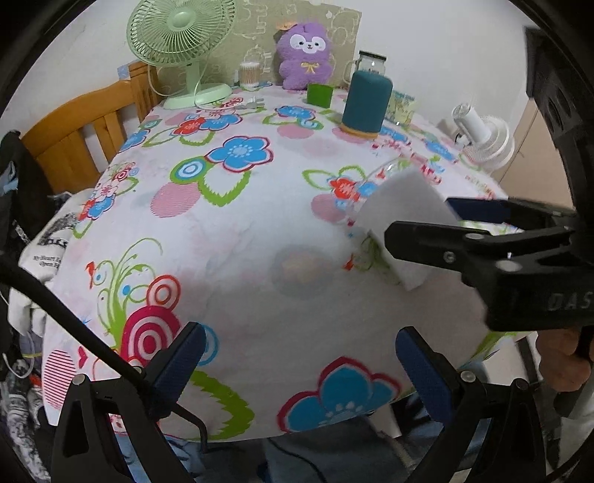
Let me know the depth of the flowered tablecloth near [241, 230]. Report lengths in metres. Round it. 0.18 metres
Which object has the greater depth, pixel [285, 154] or pixel [207, 82]? Pixel [207, 82]
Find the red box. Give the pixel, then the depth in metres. No red box visible
Say the depth of pixel [376, 140]. Report lengths in metres. Round it. 0.32 metres
